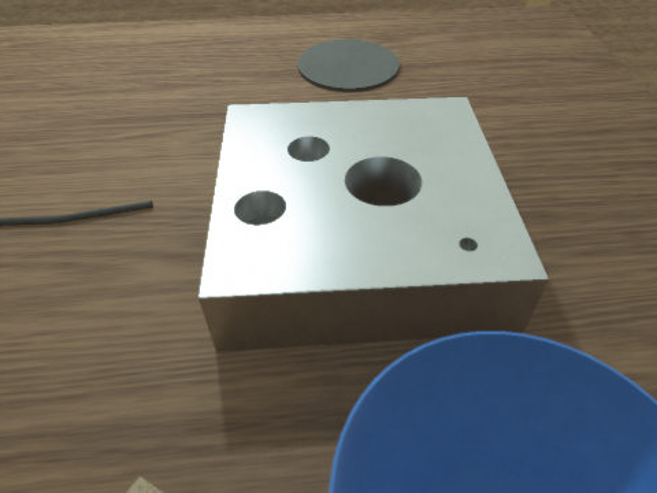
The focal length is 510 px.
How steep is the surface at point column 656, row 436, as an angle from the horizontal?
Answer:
80°.
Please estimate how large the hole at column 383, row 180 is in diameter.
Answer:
4.6 centimeters.
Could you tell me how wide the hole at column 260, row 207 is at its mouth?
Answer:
3.0 centimeters.
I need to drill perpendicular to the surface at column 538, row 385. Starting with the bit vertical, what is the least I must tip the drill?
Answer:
65°.
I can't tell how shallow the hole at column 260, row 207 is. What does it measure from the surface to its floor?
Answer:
2.1 centimeters.
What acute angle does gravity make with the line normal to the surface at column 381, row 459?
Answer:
53°.
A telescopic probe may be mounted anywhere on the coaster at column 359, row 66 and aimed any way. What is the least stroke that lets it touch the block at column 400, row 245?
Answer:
9.4 centimeters.
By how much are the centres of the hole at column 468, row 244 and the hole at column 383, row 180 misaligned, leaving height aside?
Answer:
6.7 centimeters.
